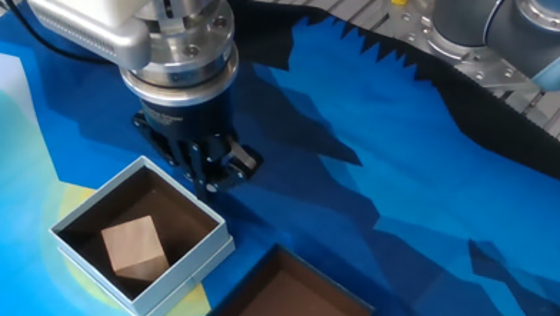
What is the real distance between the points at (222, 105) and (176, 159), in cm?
9.6
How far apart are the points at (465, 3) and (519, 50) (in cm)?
10.6
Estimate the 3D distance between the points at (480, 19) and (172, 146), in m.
0.534
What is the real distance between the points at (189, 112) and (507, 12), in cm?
55.8
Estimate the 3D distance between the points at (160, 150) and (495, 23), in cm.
52.8
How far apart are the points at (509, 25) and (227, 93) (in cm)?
51.8
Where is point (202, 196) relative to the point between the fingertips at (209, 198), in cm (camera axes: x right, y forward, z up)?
-0.3, -1.9, 0.0
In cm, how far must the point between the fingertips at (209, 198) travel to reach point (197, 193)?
2.0
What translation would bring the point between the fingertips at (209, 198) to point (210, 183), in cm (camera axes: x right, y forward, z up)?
0.9, -3.9, 1.1
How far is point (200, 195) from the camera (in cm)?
63.2
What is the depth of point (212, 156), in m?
0.563
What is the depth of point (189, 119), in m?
0.505
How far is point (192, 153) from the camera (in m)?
0.560
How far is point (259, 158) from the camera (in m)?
0.563
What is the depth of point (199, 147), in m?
0.551
